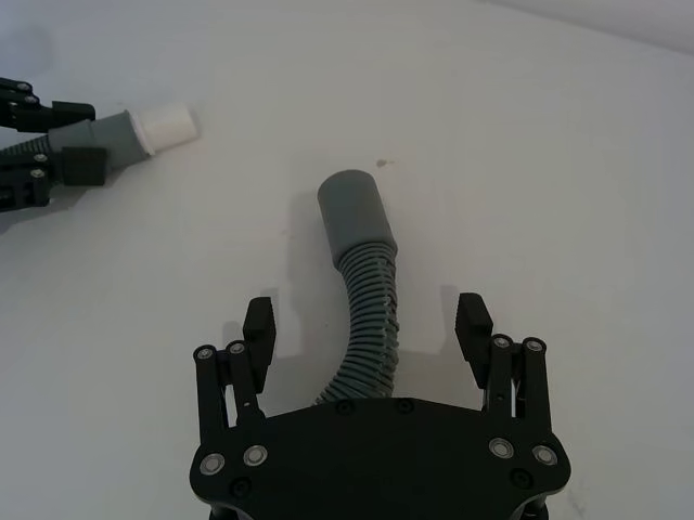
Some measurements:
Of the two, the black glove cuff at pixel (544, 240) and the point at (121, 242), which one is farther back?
This image doesn't seem to have a black glove cuff in it.
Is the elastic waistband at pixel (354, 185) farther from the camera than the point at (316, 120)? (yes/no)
I don't see the elastic waistband anywhere in the frame.
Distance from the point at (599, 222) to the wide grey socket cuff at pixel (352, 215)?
Close to 109 mm.
